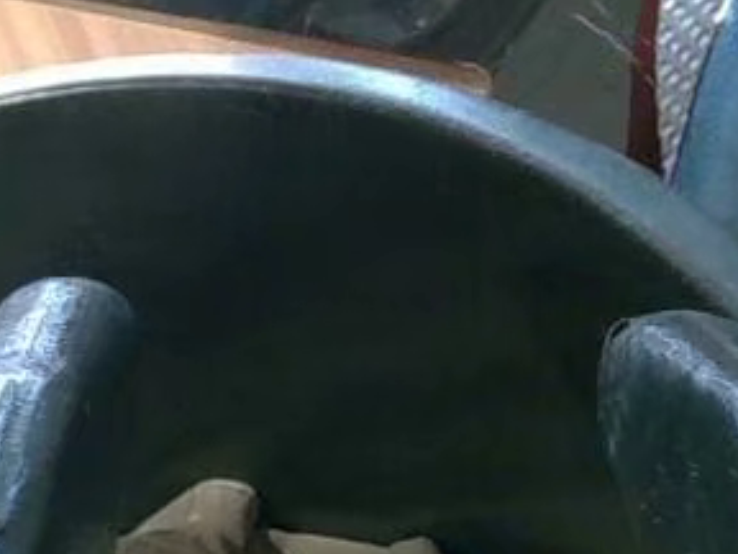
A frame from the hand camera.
estimated depth of the surface at [580, 150]	15.6 cm
lens-to-surface at [631, 280] distance	14.6 cm
the surface at [672, 83] depth value	39.1 cm
distance from the surface at [672, 83] to the surface at [477, 511]	21.7 cm
viewer distance to the surface at [695, 362]	8.5 cm
range the surface at [718, 401] to the surface at [631, 280]	6.9 cm
